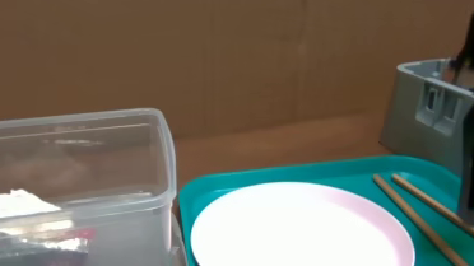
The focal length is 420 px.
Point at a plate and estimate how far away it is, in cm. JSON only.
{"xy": [302, 250], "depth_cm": 37.2}
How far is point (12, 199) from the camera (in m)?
0.407
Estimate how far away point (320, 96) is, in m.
0.648
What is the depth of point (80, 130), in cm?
42.8
